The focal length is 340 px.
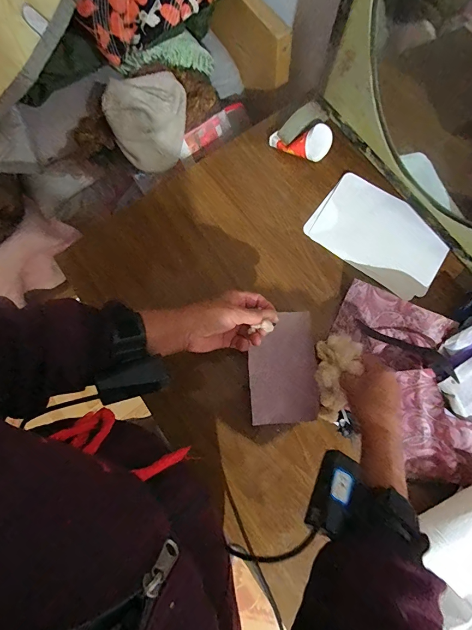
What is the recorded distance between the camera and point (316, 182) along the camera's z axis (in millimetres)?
542

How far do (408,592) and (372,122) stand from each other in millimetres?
509

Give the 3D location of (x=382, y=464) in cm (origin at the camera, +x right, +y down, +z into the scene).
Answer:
(14.2, 14.5, 32.9)

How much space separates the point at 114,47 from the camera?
0.50 meters

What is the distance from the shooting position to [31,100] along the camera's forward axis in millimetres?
515

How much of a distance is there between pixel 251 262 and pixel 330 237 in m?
0.13

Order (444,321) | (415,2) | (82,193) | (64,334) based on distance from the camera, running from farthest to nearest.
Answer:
(415,2)
(82,193)
(444,321)
(64,334)

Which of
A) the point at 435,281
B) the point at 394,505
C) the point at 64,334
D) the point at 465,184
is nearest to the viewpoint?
the point at 394,505

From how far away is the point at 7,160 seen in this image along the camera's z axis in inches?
19.53

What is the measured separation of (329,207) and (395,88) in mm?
233

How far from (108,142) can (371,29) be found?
39.1 centimetres

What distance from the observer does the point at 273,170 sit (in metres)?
0.55

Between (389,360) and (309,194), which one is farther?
(309,194)

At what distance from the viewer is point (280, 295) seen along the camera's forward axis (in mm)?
509

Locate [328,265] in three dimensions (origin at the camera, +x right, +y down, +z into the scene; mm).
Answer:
(140, -75, 513)

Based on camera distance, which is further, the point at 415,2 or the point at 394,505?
the point at 415,2

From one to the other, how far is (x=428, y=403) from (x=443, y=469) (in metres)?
0.08

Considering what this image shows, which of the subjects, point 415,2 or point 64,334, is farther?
point 415,2

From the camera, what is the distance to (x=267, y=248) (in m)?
0.53

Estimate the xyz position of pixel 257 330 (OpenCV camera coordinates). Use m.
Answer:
(0.026, 0.018, 0.418)

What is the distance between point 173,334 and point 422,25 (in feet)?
3.47

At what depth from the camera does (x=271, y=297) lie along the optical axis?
0.51 m

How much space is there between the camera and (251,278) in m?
0.52
